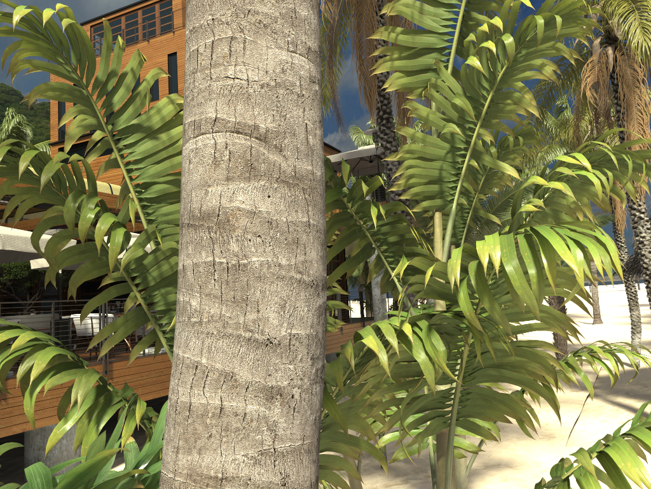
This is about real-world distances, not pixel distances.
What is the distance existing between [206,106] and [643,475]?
2.18 m

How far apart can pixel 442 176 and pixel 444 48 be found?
2.54 ft

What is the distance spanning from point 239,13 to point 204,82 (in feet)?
0.65

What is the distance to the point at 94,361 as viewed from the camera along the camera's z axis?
9147 mm

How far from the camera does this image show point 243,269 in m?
1.35

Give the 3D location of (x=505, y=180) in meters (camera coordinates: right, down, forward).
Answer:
(1.85, -0.55, 5.79)

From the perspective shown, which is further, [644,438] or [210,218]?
[644,438]

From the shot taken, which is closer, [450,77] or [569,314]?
[450,77]

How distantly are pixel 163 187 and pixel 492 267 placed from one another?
1.66 metres

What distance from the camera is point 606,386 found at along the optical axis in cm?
1489

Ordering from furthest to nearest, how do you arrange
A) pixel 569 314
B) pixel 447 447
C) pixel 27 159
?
pixel 569 314
pixel 447 447
pixel 27 159

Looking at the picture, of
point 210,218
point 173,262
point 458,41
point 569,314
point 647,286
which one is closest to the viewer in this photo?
point 210,218

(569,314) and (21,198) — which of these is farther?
(569,314)

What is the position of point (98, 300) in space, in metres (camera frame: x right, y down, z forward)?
(-1.20, 0.35, 2.97)

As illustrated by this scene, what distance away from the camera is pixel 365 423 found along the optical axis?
3.02m

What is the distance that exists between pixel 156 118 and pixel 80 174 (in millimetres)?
502

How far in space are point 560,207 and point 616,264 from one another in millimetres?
2031

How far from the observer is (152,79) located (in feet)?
9.12

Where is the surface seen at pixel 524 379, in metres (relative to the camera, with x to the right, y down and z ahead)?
(0.98, 0.72, 2.77)

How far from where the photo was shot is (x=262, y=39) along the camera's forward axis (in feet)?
4.76

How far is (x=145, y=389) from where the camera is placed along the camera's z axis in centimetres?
941

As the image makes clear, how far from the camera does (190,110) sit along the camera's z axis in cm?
149

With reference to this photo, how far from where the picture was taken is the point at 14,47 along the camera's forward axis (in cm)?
267
